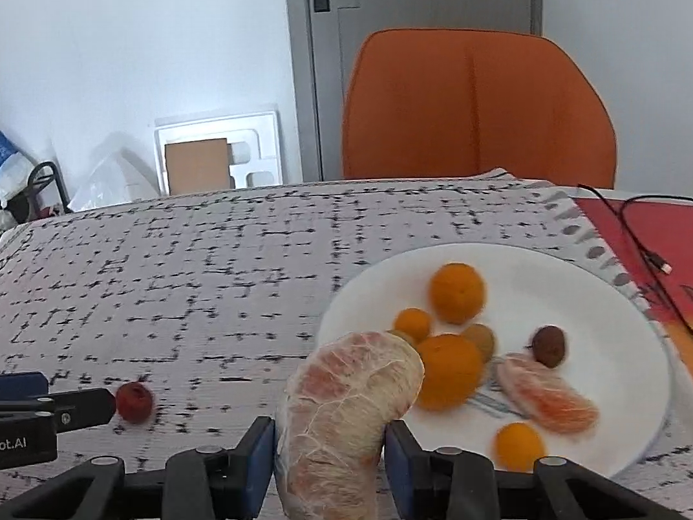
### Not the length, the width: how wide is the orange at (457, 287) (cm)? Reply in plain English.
3.7 centimetres, roughly.

